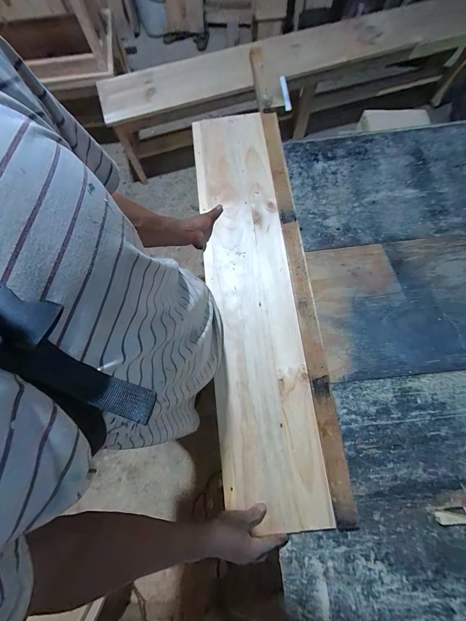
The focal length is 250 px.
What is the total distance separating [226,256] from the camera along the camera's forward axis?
67.4cm

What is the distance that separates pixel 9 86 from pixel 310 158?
30.21 inches

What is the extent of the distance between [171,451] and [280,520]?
93.3cm

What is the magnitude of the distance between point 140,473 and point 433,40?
8.547 feet

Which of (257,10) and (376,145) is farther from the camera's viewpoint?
(257,10)

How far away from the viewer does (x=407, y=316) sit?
2.068ft

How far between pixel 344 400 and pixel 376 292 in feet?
0.934

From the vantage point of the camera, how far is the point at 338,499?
50.6 centimetres

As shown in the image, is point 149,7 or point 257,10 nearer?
point 257,10

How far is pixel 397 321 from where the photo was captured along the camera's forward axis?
24.71 inches

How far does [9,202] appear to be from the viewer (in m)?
0.151

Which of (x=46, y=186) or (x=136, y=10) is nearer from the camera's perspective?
(x=46, y=186)

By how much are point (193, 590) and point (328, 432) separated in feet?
3.682

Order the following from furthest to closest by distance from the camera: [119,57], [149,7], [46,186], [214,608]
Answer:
[149,7] > [119,57] > [214,608] > [46,186]

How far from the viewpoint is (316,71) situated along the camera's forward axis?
1281mm

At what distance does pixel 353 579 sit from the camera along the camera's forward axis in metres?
0.495

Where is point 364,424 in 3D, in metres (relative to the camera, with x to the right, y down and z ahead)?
(0.300, 0.260, 0.568)

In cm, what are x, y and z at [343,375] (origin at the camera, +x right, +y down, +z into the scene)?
(26.5, 15.7, 59.9)

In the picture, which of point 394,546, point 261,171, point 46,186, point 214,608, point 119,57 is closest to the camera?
point 46,186

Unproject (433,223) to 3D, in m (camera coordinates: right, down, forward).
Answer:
(0.546, -0.235, 0.681)

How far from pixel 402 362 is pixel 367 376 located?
0.093 metres

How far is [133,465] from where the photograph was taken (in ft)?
4.143

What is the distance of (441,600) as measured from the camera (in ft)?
1.572
